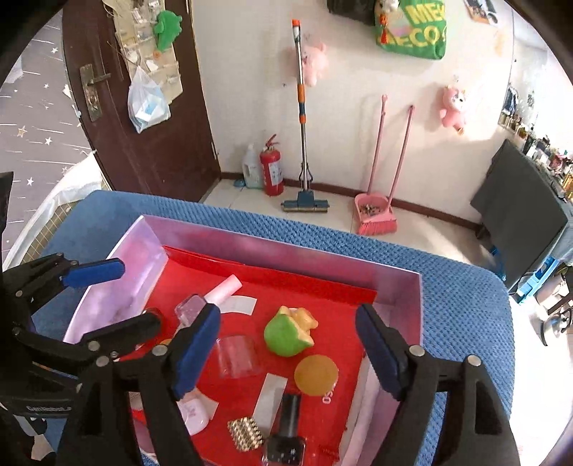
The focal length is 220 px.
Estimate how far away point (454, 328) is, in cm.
19.4
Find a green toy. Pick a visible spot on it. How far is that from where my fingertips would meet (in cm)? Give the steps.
Where the fingertips would meet: at (289, 310), depth ≈ 12.9 cm
Green toy: at (288, 335), depth ≈ 18.3 cm
Ahead = object depth - fingertip depth = 18.3 - 12.9 = 5.4 cm
Right of the fingertips ≈ 0.0 cm
Down from the fingertips ≈ 3.9 cm
Distance = √(ahead² + right² + down²) = √(5.4² + 0.0² + 3.9²) = 6.7 cm
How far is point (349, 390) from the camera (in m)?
0.168
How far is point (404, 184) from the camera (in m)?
1.184
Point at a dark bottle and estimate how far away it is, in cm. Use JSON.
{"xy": [287, 436], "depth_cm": 13.3}
